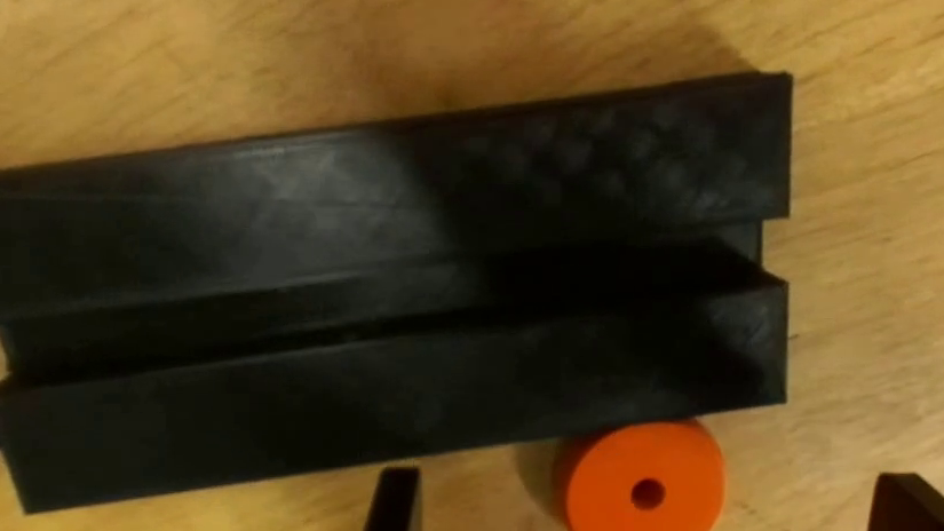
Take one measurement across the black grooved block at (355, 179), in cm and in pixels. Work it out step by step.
True size ≈ 2.4 cm
Edges: (349, 128), (367, 271)
Apparent size = √((367 − 349)² + (271 − 128)²) = 144 px
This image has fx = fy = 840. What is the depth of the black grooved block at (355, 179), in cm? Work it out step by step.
Distance = focal length × true size ÷ apparent size = 840 × 2.4 ÷ 144 = 14.0 cm
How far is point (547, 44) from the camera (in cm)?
15.4
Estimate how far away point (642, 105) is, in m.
0.145
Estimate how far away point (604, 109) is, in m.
0.145
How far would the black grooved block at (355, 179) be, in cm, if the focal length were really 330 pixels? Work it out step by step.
Distance = focal length × true size ÷ apparent size = 330 × 2.4 ÷ 144 = 5.5 cm
